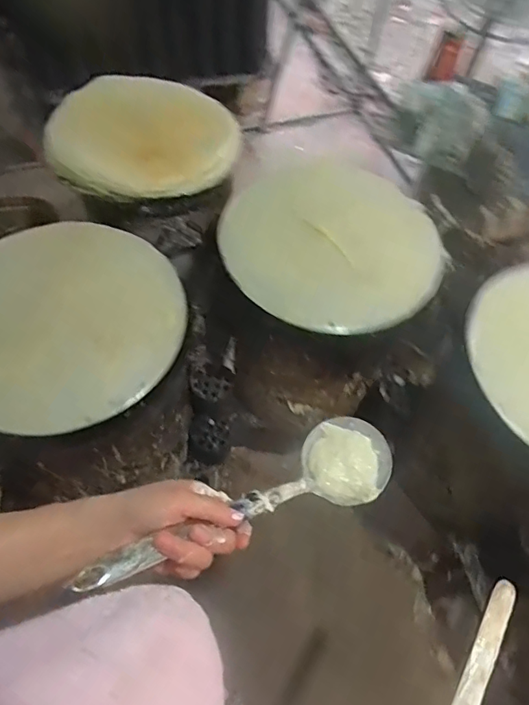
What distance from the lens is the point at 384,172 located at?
6.484ft

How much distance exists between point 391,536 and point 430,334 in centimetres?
65.0

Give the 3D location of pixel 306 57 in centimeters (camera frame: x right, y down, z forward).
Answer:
(18.9, -133.5, 223.8)

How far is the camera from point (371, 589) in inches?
52.13

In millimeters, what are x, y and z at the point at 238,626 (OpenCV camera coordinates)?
(-66, 691, 1249)

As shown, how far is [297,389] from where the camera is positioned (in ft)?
3.38

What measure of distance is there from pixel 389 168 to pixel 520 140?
94.3 centimetres

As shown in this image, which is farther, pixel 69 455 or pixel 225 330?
pixel 225 330

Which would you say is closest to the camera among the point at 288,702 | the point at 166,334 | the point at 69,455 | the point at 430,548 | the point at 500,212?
the point at 166,334

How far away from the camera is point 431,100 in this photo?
41.77 inches

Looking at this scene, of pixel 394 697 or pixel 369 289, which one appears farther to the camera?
pixel 394 697

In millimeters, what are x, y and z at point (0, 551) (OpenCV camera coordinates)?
(-212, 160, 398)

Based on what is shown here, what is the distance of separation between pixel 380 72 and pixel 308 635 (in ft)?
7.91

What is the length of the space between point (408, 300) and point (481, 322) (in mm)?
126

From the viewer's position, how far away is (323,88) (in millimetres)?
2475

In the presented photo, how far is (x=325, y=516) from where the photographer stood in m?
1.35

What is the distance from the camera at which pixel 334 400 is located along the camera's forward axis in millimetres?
1072

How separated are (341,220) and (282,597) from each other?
968 mm

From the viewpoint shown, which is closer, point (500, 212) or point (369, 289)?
point (369, 289)

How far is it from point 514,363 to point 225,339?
0.72 m

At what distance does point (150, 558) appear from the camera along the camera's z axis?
14.87 inches

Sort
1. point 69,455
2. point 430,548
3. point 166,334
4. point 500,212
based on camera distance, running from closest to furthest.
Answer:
point 166,334 < point 69,455 < point 500,212 < point 430,548

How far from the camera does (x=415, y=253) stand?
86.1cm
